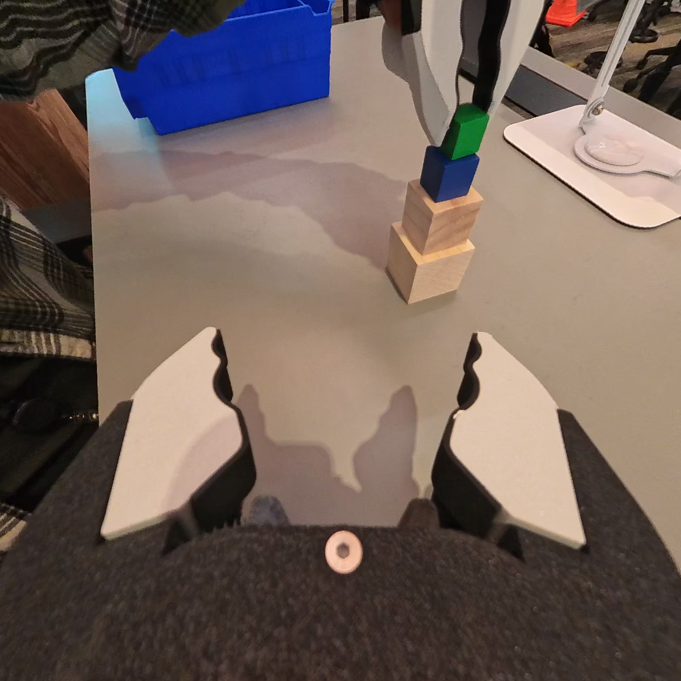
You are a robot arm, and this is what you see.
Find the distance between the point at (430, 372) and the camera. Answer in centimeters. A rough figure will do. 24 centimeters, roughly.
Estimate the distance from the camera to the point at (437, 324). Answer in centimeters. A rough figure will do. 26 centimeters from the camera.
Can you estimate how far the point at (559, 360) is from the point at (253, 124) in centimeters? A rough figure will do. 50 centimeters
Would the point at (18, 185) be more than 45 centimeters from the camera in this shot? yes
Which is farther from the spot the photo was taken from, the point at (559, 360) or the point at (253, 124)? The more distant is the point at (253, 124).
